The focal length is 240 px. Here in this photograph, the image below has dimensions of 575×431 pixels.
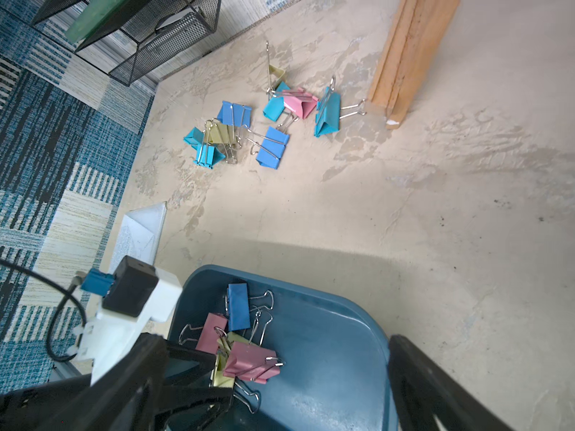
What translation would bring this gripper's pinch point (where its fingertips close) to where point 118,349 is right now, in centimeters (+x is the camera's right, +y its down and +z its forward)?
(-12.2, 4.3, 7.8)

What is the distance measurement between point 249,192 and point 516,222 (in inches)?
11.79

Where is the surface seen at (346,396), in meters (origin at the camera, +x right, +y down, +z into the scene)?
(0.054, 0.158, 0.231)

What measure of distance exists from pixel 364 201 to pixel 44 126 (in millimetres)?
721

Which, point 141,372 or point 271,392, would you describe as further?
point 271,392

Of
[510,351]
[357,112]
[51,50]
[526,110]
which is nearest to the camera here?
[510,351]

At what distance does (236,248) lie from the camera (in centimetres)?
35.7

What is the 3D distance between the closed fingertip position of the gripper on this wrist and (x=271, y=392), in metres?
0.22

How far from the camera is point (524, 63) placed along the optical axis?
236mm

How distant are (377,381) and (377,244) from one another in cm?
11.7

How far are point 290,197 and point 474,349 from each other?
23.1cm

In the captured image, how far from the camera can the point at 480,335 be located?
19.9 centimetres

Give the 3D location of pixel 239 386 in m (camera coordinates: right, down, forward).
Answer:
(-0.057, 0.186, 0.282)

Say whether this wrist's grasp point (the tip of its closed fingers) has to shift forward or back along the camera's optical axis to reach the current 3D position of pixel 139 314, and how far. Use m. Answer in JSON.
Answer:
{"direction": "forward", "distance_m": 0.085}

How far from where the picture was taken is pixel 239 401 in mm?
282

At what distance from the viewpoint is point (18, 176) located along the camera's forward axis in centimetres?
49.5

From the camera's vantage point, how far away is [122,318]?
0.574ft

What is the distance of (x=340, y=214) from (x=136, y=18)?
2.133 feet

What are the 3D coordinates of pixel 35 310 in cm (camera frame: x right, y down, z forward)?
(-57.6, 20.3, 52.3)

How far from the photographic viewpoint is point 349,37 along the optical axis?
0.36m

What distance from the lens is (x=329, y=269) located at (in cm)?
27.5

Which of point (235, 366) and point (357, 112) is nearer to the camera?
point (235, 366)

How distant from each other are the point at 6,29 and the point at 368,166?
0.78m

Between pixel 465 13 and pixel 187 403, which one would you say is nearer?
pixel 187 403

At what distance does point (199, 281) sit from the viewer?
0.30 metres

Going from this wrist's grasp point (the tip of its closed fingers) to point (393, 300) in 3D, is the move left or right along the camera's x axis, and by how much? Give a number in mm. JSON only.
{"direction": "right", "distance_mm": 104}

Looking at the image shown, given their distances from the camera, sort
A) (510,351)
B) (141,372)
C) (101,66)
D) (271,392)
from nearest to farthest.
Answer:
(141,372)
(510,351)
(271,392)
(101,66)
